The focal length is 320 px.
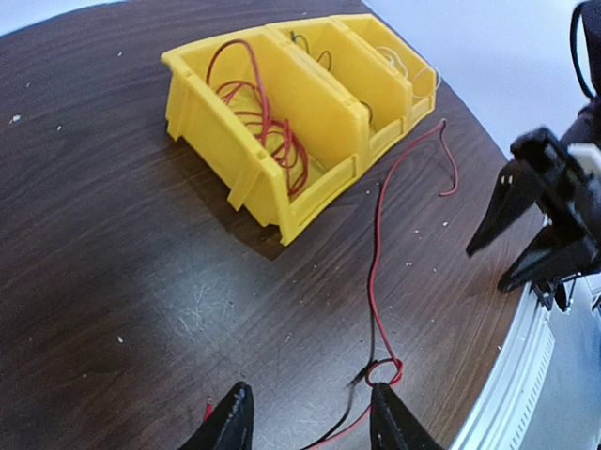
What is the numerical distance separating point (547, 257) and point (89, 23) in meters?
0.537

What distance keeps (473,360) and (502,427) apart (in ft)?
0.362

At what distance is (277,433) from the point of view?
20.7 centimetres

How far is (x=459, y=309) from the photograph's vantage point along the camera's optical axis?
34.0 centimetres

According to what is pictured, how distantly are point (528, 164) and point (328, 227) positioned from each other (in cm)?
18.7

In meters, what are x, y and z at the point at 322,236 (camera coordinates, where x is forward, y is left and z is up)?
(0.296, -0.013, -0.002)

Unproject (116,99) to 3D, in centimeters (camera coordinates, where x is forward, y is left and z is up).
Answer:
(25.5, 19.1, 13.4)

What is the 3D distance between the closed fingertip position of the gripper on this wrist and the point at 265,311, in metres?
0.155

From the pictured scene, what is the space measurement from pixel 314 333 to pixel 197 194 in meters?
0.153

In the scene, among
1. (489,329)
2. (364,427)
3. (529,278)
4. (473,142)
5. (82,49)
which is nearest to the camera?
(529,278)

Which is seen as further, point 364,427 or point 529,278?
point 364,427

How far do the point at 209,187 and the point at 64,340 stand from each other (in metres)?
0.174

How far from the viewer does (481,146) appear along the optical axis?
0.545 metres

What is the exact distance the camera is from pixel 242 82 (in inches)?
11.36

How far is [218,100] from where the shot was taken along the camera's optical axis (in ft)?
0.672

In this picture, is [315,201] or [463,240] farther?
[463,240]

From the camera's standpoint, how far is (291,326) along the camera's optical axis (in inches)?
9.76

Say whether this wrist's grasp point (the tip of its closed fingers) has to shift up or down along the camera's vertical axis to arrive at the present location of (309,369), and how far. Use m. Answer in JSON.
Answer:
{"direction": "down", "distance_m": 0.056}

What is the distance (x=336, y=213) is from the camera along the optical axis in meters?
0.314

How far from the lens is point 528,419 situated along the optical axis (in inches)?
12.69

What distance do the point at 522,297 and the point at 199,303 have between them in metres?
0.465

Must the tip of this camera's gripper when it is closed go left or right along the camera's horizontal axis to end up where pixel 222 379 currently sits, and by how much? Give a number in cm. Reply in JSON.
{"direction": "left", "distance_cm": 6.4}

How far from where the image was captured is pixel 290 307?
254mm

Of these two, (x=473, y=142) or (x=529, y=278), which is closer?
(x=529, y=278)

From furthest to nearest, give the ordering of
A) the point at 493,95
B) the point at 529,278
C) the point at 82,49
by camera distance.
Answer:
the point at 493,95 > the point at 82,49 > the point at 529,278

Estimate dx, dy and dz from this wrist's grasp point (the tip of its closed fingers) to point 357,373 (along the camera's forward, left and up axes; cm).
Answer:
(16.2, -4.1, -6.8)

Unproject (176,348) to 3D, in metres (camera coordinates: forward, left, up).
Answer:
(0.203, 0.095, -0.082)
